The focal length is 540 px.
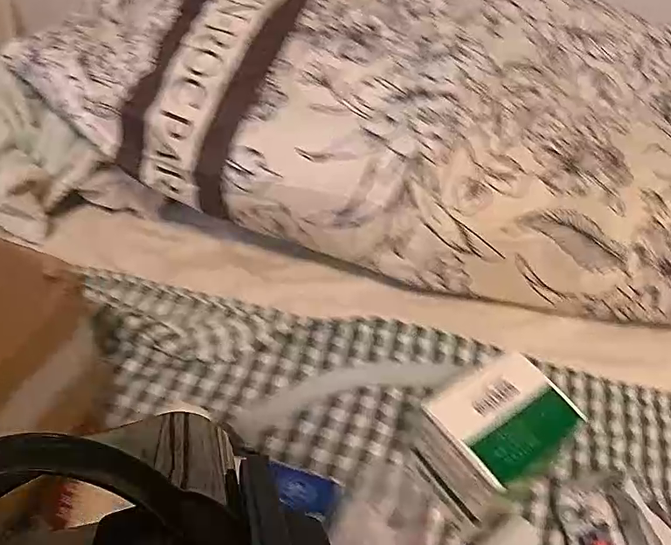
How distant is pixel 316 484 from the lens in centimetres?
33.7

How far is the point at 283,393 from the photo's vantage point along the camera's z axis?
409mm

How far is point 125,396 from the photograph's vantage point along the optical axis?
410 millimetres

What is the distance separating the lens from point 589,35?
2.016 feet

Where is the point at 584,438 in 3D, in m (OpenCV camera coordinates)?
(0.214, 0.128, 0.402)

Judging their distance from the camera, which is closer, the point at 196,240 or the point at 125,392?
the point at 125,392

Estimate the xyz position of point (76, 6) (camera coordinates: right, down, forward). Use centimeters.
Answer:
(-68.1, -78.4, 127.3)

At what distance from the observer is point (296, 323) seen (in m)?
0.474

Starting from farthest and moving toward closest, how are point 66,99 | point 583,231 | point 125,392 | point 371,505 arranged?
point 66,99
point 583,231
point 125,392
point 371,505

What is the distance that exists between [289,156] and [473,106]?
188 millimetres

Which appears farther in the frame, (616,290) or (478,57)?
(478,57)

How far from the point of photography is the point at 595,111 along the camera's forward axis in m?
0.539

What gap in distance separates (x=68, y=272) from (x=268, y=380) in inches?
7.46

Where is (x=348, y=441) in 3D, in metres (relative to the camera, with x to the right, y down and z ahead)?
(0.012, 0.124, 0.388)

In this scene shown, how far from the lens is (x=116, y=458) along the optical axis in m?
0.082

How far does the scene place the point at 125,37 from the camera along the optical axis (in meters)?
0.550

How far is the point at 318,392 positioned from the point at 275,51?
323mm

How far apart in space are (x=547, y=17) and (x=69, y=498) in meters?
0.746

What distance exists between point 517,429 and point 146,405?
0.282 m

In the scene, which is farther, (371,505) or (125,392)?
(125,392)

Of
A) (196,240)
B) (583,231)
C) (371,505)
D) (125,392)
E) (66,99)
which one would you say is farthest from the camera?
(196,240)

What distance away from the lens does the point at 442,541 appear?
32.6 centimetres
